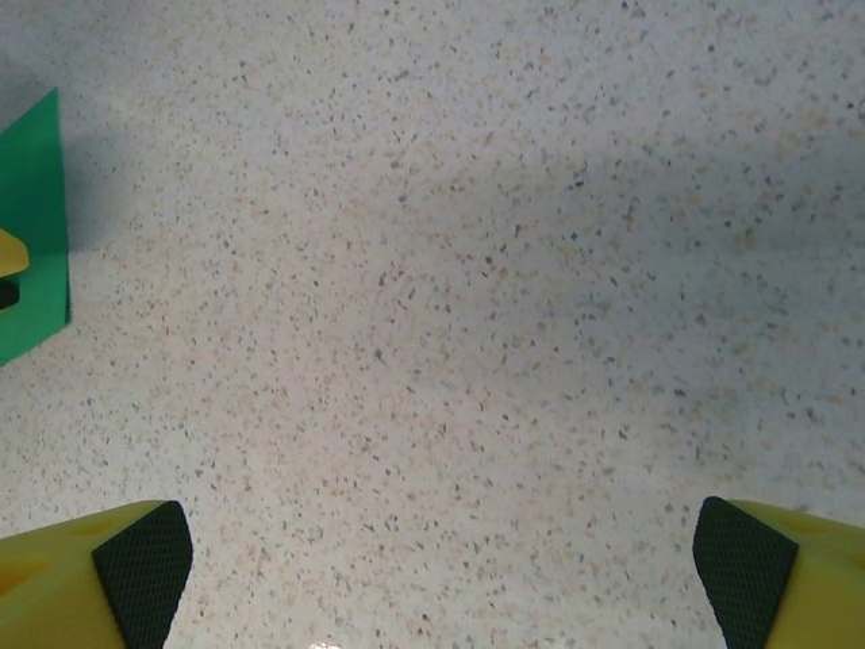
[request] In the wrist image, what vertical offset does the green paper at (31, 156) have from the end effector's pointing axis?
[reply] 1.8 centimeters up.
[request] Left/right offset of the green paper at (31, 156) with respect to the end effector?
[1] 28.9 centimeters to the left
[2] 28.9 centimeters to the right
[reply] [1]
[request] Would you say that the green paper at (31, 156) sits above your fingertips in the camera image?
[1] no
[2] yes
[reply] [2]
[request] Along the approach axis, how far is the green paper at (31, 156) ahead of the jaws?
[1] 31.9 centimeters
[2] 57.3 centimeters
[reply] [1]
